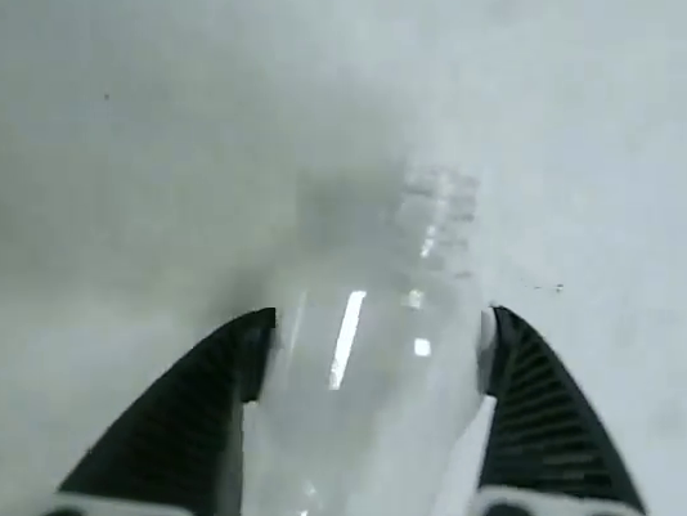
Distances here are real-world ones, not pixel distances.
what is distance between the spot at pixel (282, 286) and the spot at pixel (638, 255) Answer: Roughly 8.3 cm.
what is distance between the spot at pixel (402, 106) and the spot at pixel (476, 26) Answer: Roughly 2.1 cm.
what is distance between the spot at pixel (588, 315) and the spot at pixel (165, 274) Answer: Roughly 9.9 cm.
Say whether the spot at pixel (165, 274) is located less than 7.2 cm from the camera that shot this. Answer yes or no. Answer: No.
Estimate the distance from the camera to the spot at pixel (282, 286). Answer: Roughly 13.0 cm.
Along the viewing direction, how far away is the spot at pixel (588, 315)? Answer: Roughly 13.8 cm.
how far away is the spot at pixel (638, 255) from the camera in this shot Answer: Roughly 13.4 cm.
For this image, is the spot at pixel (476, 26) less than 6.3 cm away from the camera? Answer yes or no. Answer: No.
